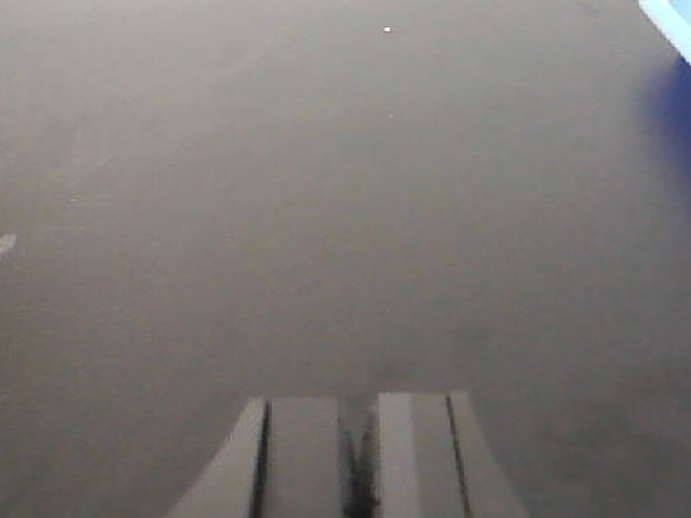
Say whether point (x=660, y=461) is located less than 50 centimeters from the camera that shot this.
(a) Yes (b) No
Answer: a
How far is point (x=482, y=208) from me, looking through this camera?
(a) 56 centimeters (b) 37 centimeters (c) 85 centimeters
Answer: b
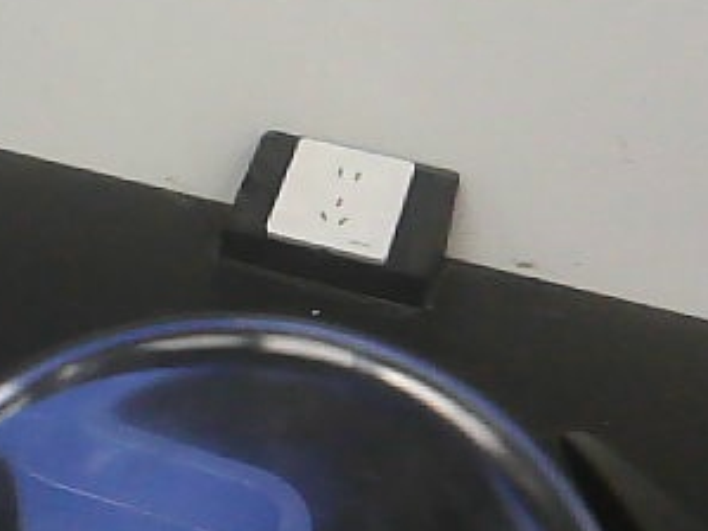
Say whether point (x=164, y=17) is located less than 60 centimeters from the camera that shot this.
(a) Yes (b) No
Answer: b
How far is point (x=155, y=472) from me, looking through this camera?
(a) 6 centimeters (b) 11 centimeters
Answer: b
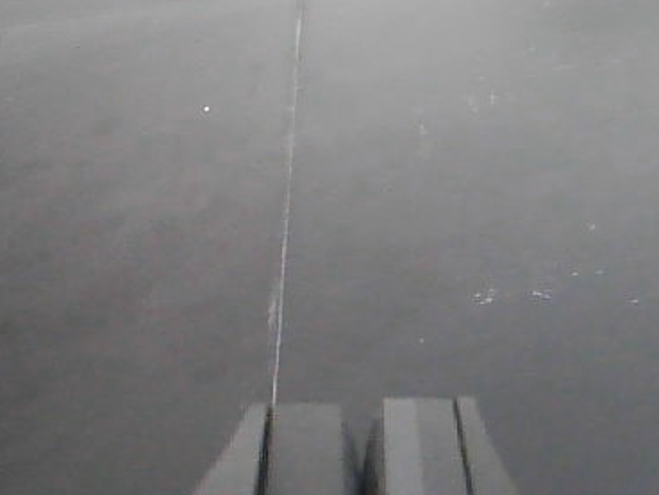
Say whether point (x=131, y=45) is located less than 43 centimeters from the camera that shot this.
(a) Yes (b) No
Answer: b
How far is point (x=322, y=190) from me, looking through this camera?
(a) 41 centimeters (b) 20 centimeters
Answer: a
